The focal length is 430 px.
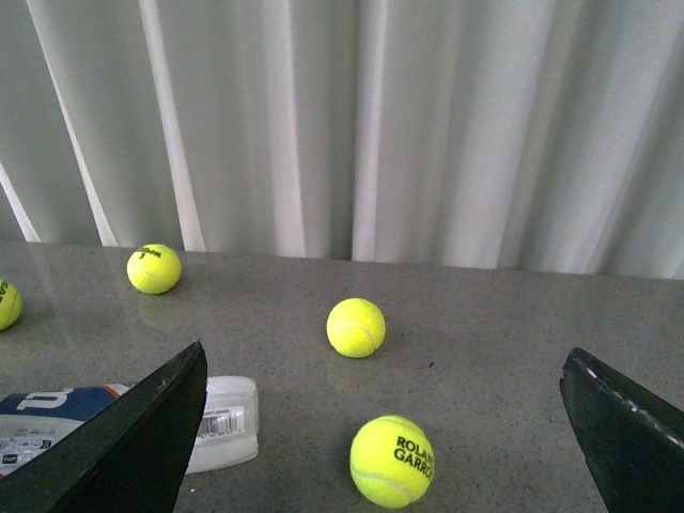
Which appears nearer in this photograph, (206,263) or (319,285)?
(319,285)

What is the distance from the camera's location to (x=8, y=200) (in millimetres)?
691

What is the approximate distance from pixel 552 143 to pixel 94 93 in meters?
0.653

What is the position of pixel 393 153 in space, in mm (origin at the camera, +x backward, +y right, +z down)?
(-599, 72, -153)

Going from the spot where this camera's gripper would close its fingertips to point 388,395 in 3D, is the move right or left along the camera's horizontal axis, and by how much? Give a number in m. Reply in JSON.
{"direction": "right", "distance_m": 0.041}

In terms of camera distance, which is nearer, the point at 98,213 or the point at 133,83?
the point at 133,83

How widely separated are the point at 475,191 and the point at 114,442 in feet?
2.046

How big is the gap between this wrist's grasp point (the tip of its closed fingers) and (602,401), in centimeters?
4.7

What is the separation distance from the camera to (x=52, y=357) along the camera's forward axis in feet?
1.614

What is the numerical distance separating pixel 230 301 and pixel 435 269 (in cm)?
32.2

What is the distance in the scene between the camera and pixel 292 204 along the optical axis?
2.136 feet

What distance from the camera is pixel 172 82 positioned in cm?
55.1

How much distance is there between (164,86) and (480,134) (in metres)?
0.429

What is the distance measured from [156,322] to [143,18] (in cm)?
37.6

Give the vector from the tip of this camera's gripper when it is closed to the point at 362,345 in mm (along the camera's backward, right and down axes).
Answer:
(-375, 15, 71)

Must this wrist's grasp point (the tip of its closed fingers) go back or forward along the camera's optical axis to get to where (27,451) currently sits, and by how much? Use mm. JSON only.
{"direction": "forward", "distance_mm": 190}

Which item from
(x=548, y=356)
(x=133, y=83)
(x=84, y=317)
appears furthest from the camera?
(x=133, y=83)

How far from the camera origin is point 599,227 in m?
0.638

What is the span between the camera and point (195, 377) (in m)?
0.093

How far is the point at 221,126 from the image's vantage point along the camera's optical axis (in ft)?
2.007

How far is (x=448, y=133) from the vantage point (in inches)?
23.87

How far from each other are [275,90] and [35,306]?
1.440 ft

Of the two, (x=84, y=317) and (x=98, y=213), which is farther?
(x=98, y=213)

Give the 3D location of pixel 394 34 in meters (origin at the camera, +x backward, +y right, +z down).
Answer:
(-0.513, 0.064, -0.276)

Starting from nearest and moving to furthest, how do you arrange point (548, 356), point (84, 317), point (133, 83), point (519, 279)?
point (548, 356), point (84, 317), point (133, 83), point (519, 279)

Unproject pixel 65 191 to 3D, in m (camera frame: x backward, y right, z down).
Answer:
(-0.695, -0.456, -0.115)

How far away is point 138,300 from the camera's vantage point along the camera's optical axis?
1.944 feet
